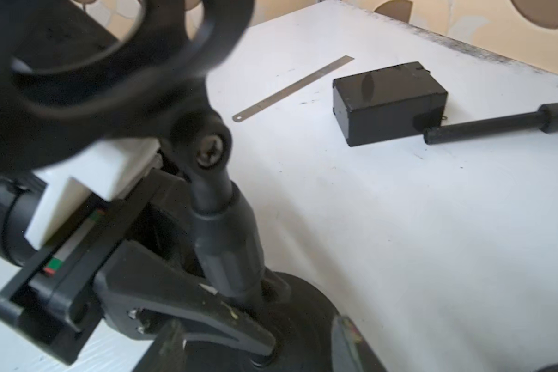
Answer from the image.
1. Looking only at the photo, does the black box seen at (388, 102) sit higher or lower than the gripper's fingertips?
higher
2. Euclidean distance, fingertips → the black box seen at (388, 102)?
28.1 centimetres
